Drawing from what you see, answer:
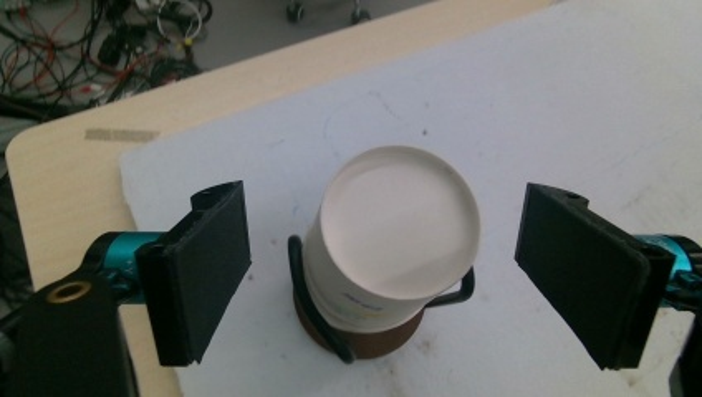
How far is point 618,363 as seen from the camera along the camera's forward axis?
0.07 metres

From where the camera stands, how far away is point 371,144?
13.50 inches

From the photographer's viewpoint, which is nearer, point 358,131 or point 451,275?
point 451,275

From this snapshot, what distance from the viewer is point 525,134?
365 millimetres

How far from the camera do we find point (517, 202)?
336 millimetres

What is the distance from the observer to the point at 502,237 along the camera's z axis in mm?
322

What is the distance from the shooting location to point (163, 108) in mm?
359

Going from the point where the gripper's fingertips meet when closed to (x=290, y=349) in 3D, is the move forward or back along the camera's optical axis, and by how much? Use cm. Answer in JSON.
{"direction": "forward", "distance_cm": 16.1}

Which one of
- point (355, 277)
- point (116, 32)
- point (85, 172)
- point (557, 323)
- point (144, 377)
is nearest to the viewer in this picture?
point (355, 277)

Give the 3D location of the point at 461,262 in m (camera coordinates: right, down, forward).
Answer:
(0.036, 0.021, 0.117)

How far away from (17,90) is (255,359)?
3.999 feet

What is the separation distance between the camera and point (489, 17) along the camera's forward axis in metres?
0.44

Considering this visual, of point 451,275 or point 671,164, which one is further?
point 671,164

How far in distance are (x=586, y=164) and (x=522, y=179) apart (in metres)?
0.07

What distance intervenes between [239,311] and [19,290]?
0.84 m

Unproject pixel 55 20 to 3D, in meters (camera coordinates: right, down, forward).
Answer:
(-0.920, -0.550, 1.112)

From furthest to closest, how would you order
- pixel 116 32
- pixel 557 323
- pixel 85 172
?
pixel 116 32 > pixel 85 172 > pixel 557 323

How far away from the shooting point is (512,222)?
329 mm

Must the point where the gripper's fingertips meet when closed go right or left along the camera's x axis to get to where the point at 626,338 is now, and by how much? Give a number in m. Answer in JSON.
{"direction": "right", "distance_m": 0.043}

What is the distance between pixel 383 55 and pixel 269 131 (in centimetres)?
16.7

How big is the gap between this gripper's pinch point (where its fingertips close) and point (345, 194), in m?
0.02

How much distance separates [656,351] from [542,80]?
279mm

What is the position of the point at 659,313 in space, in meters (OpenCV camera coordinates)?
(0.271, 0.102, 0.311)

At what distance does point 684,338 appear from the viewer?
1.004 ft

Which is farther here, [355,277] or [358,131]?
[358,131]

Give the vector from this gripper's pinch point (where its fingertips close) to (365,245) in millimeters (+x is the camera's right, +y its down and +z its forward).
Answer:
(-6, 9, 3)

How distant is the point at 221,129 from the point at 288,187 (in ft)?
0.28
